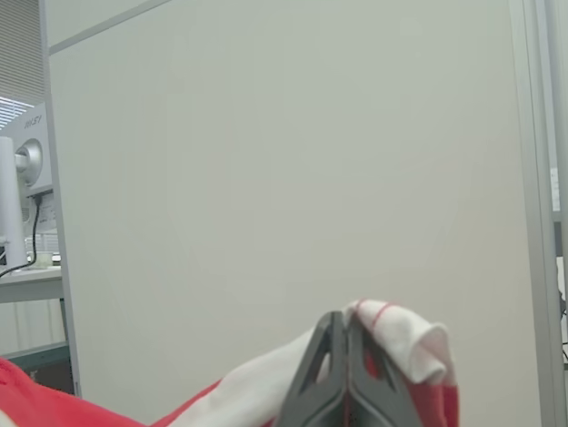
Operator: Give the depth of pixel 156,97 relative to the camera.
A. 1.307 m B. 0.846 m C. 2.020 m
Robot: B.
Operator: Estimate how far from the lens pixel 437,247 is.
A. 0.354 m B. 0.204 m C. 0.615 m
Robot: C.
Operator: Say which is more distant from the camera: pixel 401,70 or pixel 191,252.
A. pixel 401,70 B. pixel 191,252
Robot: B.
